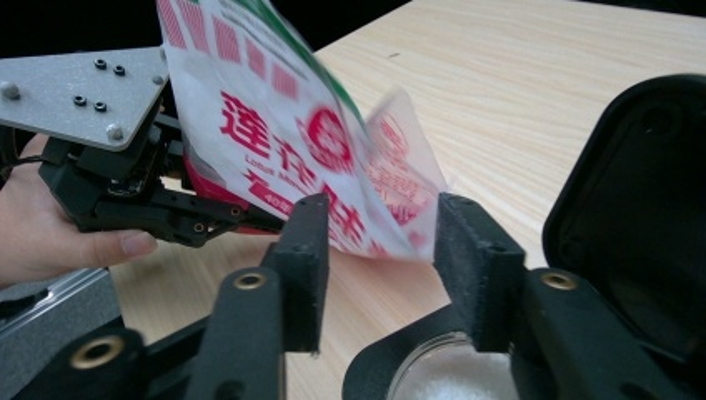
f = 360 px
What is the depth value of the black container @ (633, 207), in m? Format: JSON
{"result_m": 0.10}
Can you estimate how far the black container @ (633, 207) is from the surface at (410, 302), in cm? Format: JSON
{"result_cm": 15}
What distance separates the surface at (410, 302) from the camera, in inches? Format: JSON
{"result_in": 9}
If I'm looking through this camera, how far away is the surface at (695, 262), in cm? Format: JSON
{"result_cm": 9}
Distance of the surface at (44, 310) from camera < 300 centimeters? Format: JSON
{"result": true}
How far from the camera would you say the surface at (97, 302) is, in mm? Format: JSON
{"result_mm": 1128}
